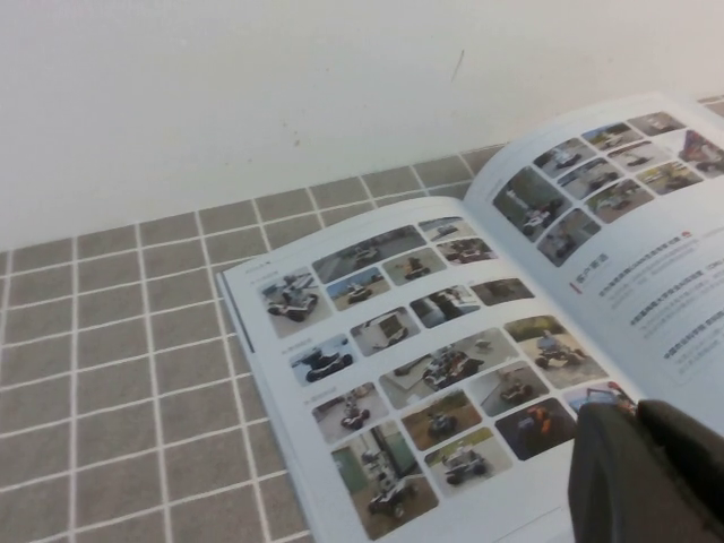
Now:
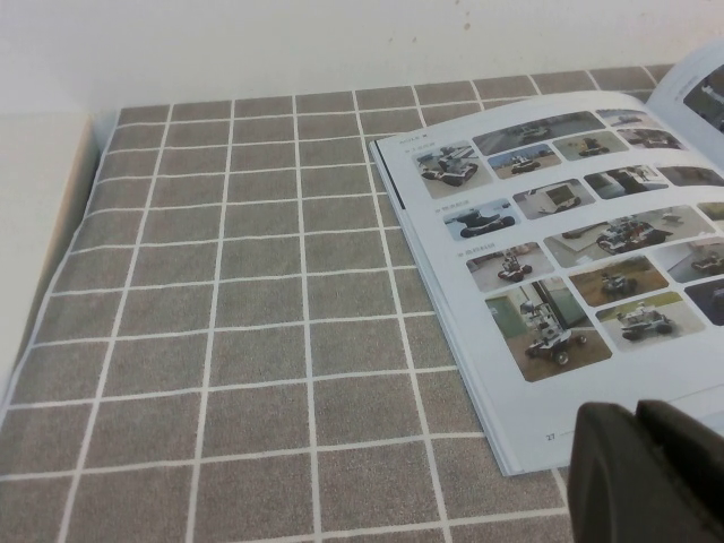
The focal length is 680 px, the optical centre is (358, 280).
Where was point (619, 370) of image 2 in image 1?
[445, 518]
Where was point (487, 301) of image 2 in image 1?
[332, 454]
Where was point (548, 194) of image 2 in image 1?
[380, 325]
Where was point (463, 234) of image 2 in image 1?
[308, 378]
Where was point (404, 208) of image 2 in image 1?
[253, 351]
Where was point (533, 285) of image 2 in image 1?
[371, 432]
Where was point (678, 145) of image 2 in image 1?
[489, 254]
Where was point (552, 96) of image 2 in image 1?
[380, 209]
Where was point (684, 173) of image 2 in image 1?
[494, 290]
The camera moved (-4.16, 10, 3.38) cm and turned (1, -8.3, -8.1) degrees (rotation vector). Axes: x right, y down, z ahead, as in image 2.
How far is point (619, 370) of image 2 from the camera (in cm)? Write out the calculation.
Same point in image 1: (445, 518)
Lens distortion: small
With the camera's turn undone = (445, 518) rotated by (-1, 8.3, 8.1) degrees = (511, 555)
Disparity in y = 555 - 370 = 185 px
Pixels from centre = 555 - 280 = 275 px
Depth = (focal length × move down - pixels from centre × move ahead) / disparity = (680 × 10 - 275 × 3.38) / 185 = (6800 - 929.5) / 185 = 5870.5 / 185 = 31.7 cm
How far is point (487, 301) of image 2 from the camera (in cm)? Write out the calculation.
Same point in image 1: (332, 454)
Lens distortion: small
With the camera's turn undone = (332, 454) rotated by (-1, 8.3, 8.1) degrees = (405, 469)
Disparity in y = 469 - 301 = 168 px
Pixels from centre = 469 - 280 = 189 px
Depth = (focal length × move down - pixels from centre × move ahead) / disparity = (680 × 10 - 189 × 3.38) / 168 = (6800 - 638.82) / 168 = 6161.18 / 168 = 36.7 cm
